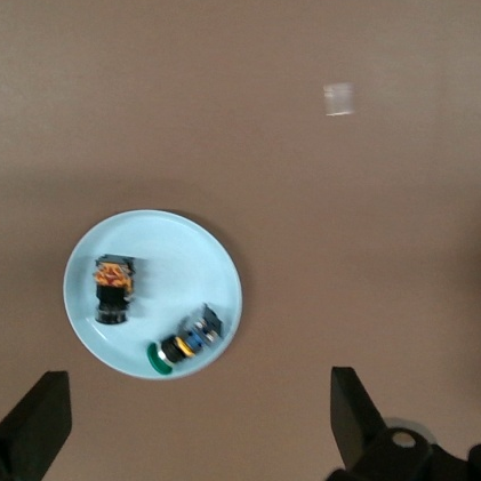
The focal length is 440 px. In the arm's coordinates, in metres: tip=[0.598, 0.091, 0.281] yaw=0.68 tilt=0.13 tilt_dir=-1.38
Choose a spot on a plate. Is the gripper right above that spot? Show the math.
Plate: pixel (185, 270)
Where the gripper would land: (238, 214)
Offset right in the picture ≈ -0.056 m
Offset up in the picture ≈ -0.060 m
Picture right, in the arm's axes = (cos(yaw), sin(yaw)) = (cos(0.68), sin(0.68)) = (0.778, 0.629)
Picture up, in the arm's axes = (-sin(yaw), cos(yaw)) = (-0.629, 0.778)
Move = offset right × picture right + offset up × picture up = -0.056 × (0.778, 0.629) + (-0.060) × (-0.629, 0.778) = (-0.006, -0.082) m
Target = tip + move = (0.598, 0.091) + (-0.006, -0.082) = (0.592, 0.009) m
Length of the move = √((-0.006)² + (-0.082)²) = 0.082 m
Lined up (within 0.02 m)? 0.082 ≥ 0.02, so no
